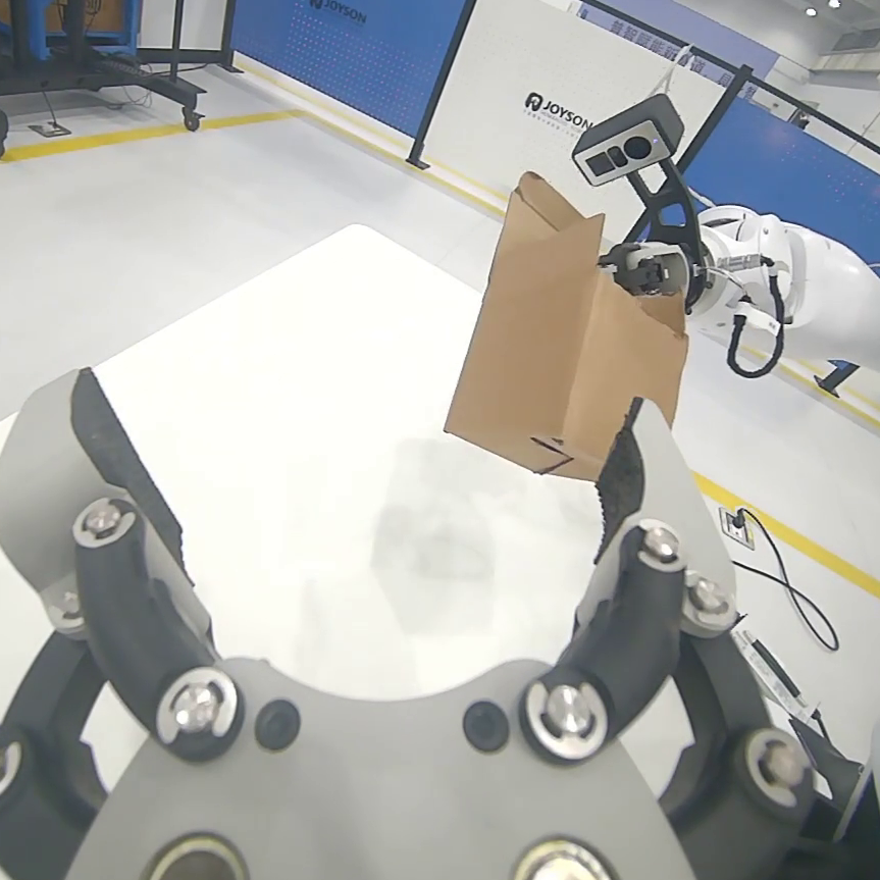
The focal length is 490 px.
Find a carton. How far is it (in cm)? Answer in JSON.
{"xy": [570, 346], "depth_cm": 21.3}
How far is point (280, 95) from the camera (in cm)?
329.1
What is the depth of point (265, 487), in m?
0.391
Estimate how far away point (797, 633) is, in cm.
134.5
